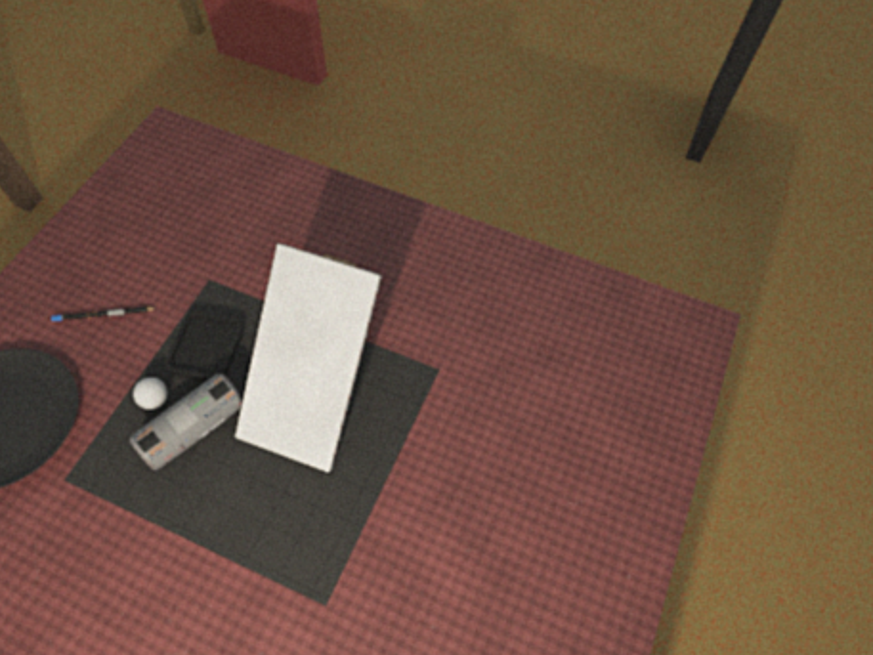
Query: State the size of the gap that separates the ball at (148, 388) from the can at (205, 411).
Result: 2 centimeters.
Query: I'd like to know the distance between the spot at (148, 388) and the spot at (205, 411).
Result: 9 centimeters.
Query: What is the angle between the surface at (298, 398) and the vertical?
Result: 48°.
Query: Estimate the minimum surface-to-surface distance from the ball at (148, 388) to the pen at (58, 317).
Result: 12 centimeters.
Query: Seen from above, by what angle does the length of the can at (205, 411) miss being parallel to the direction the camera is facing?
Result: 44°.
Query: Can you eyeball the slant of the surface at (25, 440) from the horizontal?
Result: 0°.
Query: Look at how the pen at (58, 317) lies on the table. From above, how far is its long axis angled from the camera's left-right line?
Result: 8°.
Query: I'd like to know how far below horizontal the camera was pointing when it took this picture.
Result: 59°.
